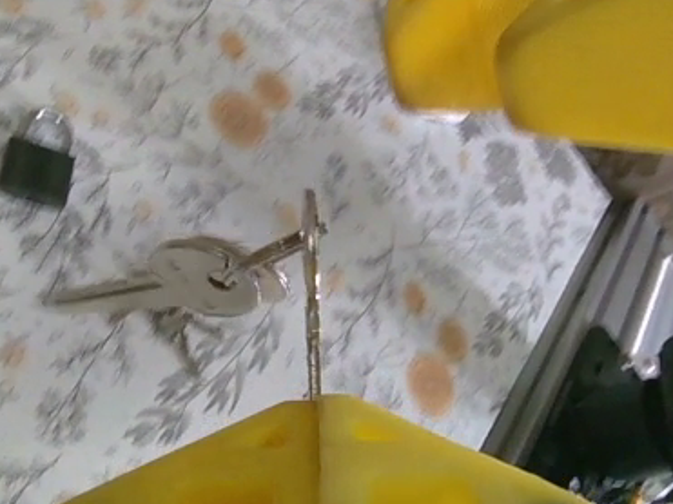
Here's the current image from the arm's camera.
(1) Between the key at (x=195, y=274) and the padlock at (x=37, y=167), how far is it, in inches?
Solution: 3.5 in
